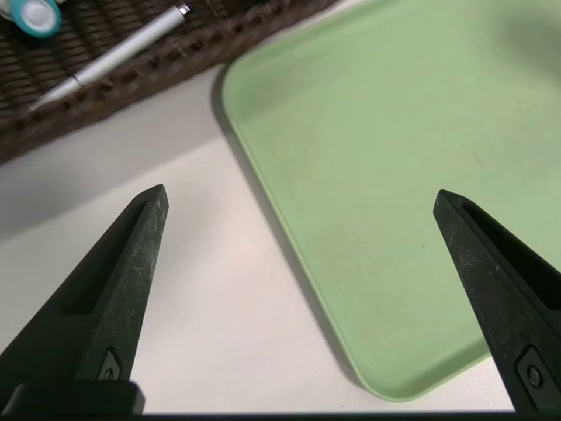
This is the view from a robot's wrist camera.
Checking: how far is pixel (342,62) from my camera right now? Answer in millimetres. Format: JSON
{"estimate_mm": 282}
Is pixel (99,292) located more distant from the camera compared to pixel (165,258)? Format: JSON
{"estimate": false}
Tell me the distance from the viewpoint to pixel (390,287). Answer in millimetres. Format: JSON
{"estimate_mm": 273}
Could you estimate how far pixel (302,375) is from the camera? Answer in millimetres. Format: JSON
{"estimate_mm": 264}
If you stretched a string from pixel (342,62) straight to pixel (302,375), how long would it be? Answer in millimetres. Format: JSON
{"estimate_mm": 229}
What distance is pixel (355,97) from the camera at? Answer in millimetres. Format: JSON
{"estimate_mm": 281}
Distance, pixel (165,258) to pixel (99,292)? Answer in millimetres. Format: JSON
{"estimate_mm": 188}
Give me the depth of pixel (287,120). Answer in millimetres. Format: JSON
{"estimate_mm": 274}
